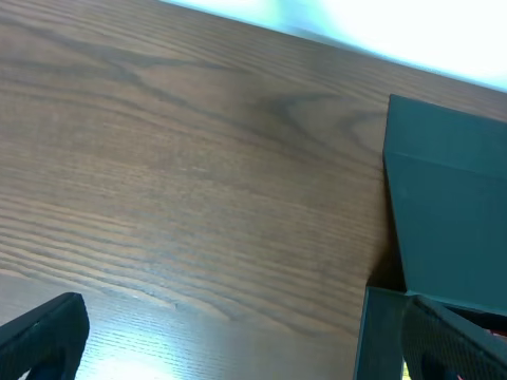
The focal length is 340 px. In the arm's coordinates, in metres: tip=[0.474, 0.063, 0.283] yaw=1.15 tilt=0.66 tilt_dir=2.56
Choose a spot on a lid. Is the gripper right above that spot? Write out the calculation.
Lid: pixel (482, 257)
Spot straight below the gripper: (207, 270)
Error right in the picture ≈ 0.284 m
Error up in the picture ≈ 0.017 m
Picture right, in the arm's axes = (cos(yaw), sin(yaw)) = (cos(1.15), sin(1.15)) = (0.408, 0.913)
Picture up, in the arm's axes = (-sin(yaw), cos(yaw)) = (-0.913, 0.408)
Move = error right × picture right + error up × picture up = 0.284 × (0.408, 0.913) + 0.017 × (-0.913, 0.408) = (0.100, 0.266) m
Target = tip + move = (0.474, 0.063) + (0.100, 0.266) = (0.574, 0.329) m
Length of the move = √(0.100² + 0.266²) = 0.284 m
Lined up (within 0.02 m)? 0.284 ≥ 0.02, so no
